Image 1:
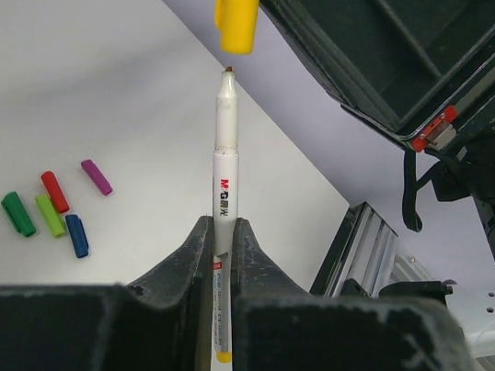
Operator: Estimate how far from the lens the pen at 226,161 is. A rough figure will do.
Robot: about 132 mm
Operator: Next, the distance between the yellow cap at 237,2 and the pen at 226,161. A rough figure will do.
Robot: about 52 mm
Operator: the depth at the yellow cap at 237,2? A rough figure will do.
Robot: about 108 mm
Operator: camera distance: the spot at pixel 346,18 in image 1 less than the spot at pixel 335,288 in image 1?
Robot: yes
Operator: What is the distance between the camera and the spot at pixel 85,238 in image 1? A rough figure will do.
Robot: about 338 mm
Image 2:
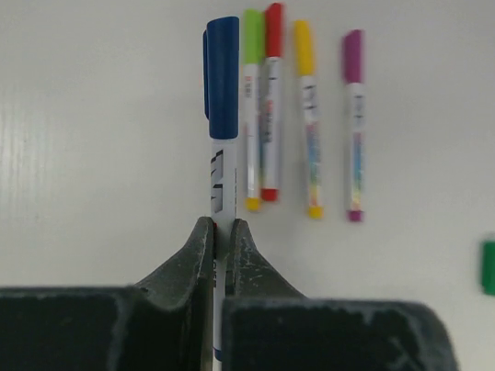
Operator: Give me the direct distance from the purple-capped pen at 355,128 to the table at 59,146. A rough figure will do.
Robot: about 195 mm
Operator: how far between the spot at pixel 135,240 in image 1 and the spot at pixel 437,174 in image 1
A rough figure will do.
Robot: about 283 mm
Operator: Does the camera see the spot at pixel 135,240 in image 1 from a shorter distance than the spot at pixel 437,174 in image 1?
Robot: no
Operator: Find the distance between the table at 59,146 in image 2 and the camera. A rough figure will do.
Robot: about 221 mm
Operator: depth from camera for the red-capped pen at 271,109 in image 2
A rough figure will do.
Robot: about 242 mm
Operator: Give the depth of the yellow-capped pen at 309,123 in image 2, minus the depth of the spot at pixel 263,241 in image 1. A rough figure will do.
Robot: -233 mm
